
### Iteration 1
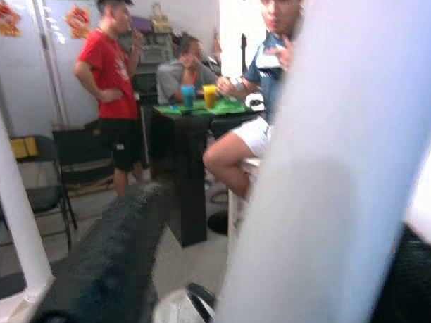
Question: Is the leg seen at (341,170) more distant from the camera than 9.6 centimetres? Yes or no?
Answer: no

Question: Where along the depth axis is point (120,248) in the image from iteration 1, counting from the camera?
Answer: around 6.6 centimetres

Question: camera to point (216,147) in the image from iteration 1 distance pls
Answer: around 97.3 centimetres


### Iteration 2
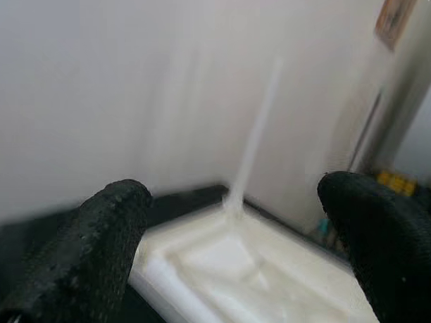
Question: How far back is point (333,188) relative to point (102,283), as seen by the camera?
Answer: around 2.8 centimetres

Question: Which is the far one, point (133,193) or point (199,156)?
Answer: point (199,156)


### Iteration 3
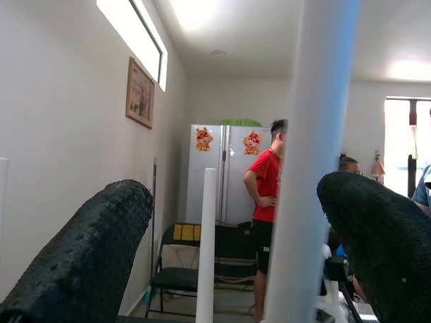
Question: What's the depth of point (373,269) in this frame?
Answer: around 7.0 centimetres

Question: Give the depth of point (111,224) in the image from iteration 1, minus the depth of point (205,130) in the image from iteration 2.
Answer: -66.6 centimetres

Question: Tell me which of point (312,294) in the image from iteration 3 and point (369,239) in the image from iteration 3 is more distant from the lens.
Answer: point (312,294) in the image from iteration 3

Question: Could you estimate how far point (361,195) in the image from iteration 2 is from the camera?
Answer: around 7.9 centimetres

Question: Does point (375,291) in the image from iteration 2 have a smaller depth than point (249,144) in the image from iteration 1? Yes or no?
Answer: yes

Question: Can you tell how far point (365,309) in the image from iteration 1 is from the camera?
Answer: around 6.0 centimetres

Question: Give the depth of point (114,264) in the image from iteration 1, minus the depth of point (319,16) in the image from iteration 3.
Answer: -4.5 centimetres

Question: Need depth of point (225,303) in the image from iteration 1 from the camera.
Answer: around 6.9 centimetres

